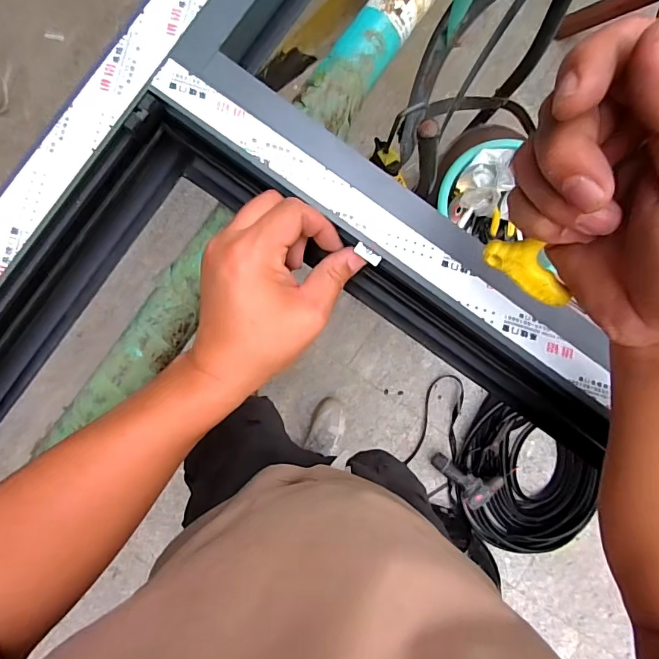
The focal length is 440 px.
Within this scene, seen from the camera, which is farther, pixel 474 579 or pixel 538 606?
pixel 538 606

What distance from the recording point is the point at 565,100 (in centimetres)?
16.1

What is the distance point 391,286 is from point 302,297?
0.244ft

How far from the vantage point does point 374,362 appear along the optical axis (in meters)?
1.481

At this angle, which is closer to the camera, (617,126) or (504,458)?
(617,126)

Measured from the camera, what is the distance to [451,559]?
337 mm

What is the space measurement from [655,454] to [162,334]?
36.0 cm

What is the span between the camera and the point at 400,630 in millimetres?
265

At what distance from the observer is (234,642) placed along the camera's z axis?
0.719 feet

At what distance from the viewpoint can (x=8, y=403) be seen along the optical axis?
36.1 cm

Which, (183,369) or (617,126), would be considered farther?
(183,369)

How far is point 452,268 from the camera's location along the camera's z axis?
0.316 metres

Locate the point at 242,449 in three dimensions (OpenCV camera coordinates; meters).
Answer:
(-0.139, 0.191, 0.699)

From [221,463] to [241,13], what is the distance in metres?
0.600

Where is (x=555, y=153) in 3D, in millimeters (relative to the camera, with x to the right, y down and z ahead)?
(93, -72, 180)

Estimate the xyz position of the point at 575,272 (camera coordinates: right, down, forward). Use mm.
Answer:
(128, -30, 228)

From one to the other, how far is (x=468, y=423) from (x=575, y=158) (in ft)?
4.703

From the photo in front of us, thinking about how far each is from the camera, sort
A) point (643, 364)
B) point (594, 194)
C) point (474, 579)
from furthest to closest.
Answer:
point (474, 579)
point (643, 364)
point (594, 194)

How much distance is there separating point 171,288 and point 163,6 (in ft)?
0.667

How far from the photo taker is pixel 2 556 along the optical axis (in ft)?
0.819

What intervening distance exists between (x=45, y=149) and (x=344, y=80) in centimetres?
24.4

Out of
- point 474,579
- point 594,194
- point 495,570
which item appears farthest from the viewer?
point 495,570

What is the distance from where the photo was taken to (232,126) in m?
0.308
